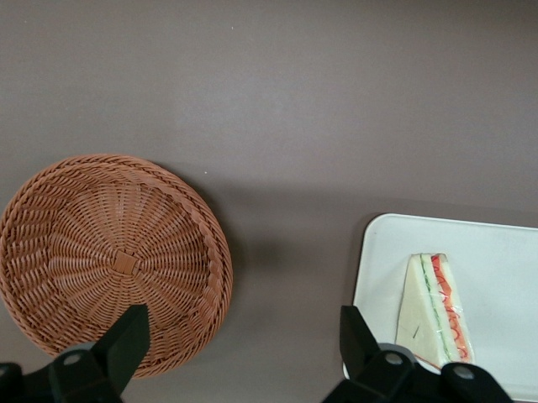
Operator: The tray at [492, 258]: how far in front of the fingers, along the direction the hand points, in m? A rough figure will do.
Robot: 0.28 meters
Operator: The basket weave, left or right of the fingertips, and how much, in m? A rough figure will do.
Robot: Left 0.20 meters
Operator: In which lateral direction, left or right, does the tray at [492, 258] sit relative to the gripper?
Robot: Right
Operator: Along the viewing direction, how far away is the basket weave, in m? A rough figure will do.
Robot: 0.43 meters
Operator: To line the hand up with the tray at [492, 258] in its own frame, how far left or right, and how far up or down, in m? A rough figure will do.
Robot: Right 0.33 meters, then down 0.07 meters
